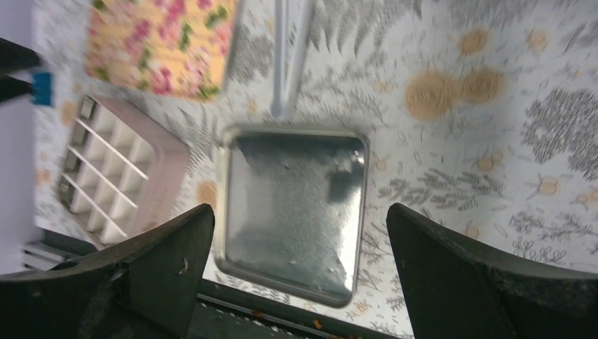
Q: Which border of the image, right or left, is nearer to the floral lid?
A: left
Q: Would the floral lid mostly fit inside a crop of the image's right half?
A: no
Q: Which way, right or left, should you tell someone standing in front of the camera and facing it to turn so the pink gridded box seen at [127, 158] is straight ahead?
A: right
